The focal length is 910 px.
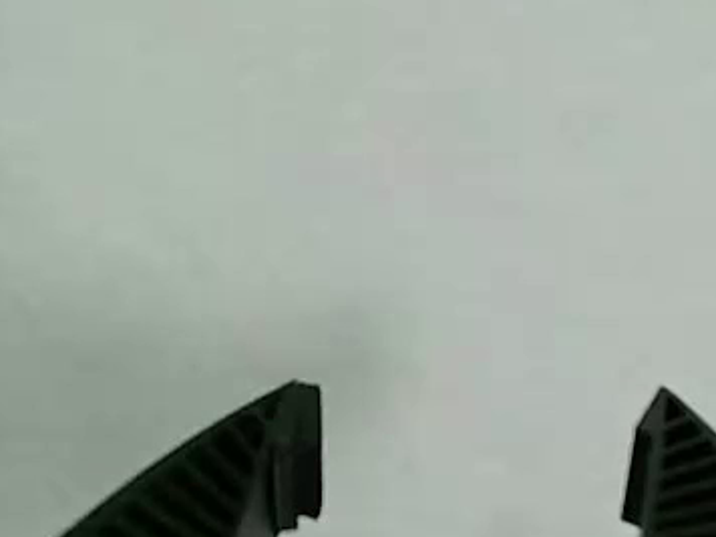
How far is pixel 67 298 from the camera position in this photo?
7.66 inches

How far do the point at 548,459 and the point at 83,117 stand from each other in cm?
11.9

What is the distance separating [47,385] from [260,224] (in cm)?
5.9

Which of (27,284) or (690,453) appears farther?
(27,284)

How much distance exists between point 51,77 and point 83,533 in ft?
0.40

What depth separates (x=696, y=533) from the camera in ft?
0.32

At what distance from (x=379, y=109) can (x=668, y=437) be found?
9.2cm

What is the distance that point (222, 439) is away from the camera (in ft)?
0.38

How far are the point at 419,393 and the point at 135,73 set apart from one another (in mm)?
88

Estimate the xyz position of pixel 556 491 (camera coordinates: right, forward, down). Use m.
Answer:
(0.040, 0.181, 0.045)

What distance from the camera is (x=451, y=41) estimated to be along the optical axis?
178 mm

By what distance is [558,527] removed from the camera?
0.18 metres

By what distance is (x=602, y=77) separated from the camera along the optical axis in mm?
174

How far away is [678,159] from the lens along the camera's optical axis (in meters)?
0.17

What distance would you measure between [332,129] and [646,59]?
0.202ft

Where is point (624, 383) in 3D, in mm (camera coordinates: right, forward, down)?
(52, 177, 22)

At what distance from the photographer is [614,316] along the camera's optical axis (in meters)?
0.18

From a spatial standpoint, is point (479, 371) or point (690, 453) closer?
point (690, 453)

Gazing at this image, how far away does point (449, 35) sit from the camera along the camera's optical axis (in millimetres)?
178

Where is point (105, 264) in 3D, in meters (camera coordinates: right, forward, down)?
(-0.053, 0.193, -0.001)

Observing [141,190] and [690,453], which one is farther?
[141,190]
